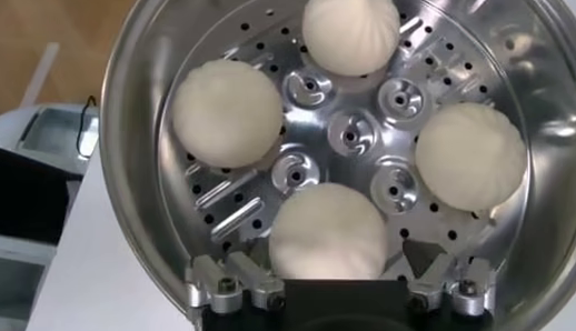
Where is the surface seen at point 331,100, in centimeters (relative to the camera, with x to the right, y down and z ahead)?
(3.4, -5.0, 27.9)

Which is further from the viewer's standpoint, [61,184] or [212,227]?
[61,184]

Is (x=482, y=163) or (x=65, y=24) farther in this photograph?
(x=65, y=24)

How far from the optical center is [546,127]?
0.253m

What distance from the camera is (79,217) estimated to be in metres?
0.413

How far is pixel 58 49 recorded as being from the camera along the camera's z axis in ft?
4.405

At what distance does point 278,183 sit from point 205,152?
5.8cm

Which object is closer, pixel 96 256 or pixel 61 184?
pixel 96 256

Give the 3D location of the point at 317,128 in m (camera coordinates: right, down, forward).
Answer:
(0.023, -0.028, 0.279)

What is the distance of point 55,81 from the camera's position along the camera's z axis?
130.5 cm

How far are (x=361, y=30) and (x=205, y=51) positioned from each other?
11.8 cm

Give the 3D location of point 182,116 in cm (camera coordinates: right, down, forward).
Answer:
(-7.5, -3.6, 27.1)

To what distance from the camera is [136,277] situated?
15.49 inches

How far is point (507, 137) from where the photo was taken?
251 millimetres

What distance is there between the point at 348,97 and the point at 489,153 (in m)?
0.110

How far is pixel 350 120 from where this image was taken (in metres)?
0.277

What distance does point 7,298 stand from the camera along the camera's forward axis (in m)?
0.882

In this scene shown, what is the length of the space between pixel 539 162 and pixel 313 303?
210 millimetres

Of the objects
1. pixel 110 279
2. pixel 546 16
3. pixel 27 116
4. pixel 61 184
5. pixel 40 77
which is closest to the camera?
pixel 546 16

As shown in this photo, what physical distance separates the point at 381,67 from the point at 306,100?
2.50 inches

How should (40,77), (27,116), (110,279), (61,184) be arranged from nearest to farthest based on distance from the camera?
(110,279) → (61,184) → (27,116) → (40,77)

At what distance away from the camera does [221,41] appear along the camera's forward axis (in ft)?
0.923

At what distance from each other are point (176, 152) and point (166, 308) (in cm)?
19.5
